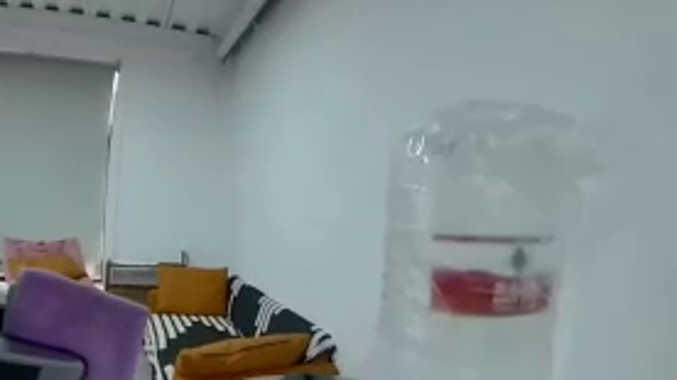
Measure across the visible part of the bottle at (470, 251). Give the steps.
Actual span ≈ 24.0 cm
Edge pixels: (385, 235), (564, 270)
Span in pixels = sqrt((564 - 385)^2 + (270 - 235)^2) = 182 px
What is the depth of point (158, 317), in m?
2.369
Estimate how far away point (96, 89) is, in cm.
308.7
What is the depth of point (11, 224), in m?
2.683
